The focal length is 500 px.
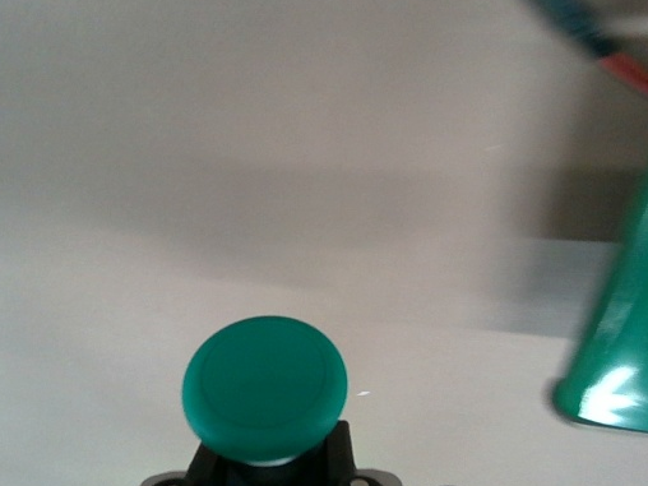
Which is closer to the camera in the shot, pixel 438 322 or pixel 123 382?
pixel 438 322

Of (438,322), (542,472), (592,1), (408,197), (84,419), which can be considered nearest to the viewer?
(592,1)

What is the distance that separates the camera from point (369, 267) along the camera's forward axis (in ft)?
0.918

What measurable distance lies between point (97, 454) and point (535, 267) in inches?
19.51

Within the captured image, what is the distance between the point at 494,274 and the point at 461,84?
0.353 feet

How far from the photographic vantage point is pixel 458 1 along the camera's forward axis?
0.188 meters

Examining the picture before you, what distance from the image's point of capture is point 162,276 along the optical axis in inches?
12.40

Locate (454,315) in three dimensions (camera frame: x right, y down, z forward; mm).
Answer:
(77, 43, 292)

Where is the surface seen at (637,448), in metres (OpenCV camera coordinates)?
(0.221, 0.145, 0.346)

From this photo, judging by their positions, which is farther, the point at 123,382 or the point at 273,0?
the point at 123,382

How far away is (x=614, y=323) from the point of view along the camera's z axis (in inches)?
7.42

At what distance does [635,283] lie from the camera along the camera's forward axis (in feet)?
0.574

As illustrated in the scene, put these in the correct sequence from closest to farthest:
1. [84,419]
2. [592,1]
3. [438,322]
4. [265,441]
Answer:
[265,441] → [592,1] → [438,322] → [84,419]

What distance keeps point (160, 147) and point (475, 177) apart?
0.157m

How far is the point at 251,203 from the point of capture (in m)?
0.265

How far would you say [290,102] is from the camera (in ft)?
0.739

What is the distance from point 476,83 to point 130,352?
12.36 inches

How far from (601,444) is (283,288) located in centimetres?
25.5

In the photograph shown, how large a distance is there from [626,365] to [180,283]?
0.246m

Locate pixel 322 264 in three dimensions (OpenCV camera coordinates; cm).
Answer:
(-0.1, 1.3, 28.5)

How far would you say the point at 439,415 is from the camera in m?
0.360

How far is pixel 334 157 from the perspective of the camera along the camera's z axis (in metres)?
0.239

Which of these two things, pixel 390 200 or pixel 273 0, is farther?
pixel 390 200
